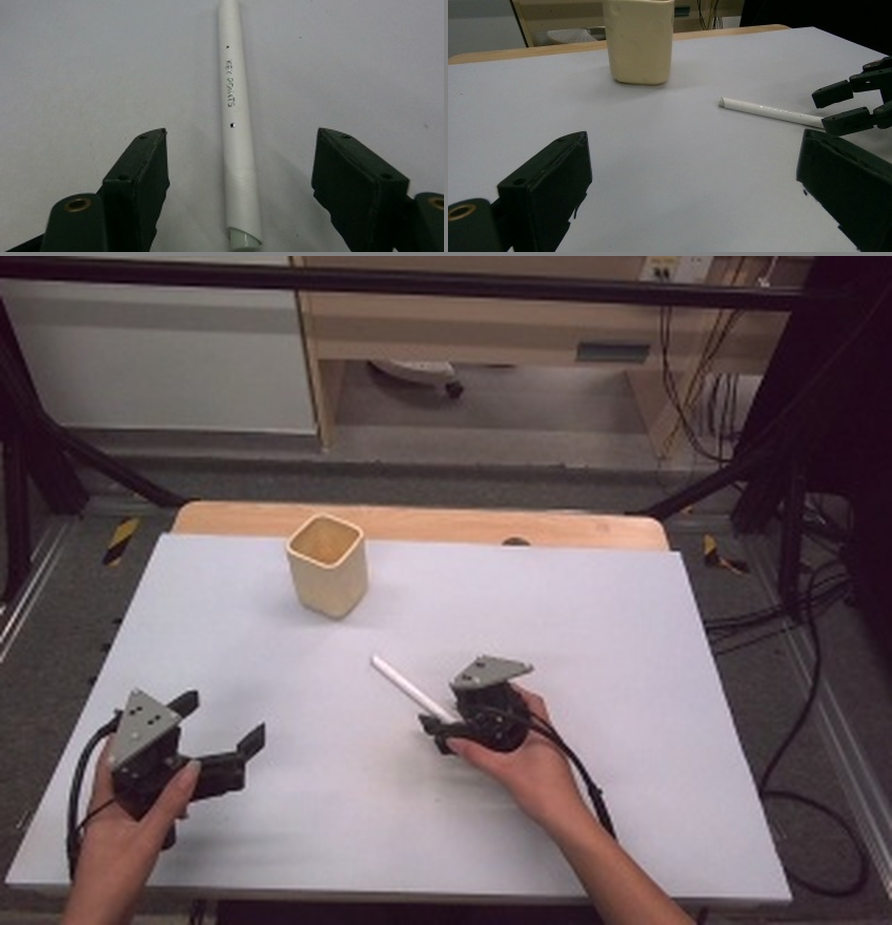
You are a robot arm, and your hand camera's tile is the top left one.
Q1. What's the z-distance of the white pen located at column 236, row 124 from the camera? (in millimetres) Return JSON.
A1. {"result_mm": 121}

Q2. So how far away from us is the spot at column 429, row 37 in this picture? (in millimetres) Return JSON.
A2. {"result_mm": 165}

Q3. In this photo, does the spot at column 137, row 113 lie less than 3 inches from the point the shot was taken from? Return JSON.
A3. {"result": false}

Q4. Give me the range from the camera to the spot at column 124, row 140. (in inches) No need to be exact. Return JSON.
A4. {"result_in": 5}

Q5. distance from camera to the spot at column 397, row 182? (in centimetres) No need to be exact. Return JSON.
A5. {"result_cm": 6}

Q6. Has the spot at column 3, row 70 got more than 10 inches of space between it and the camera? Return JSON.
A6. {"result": false}

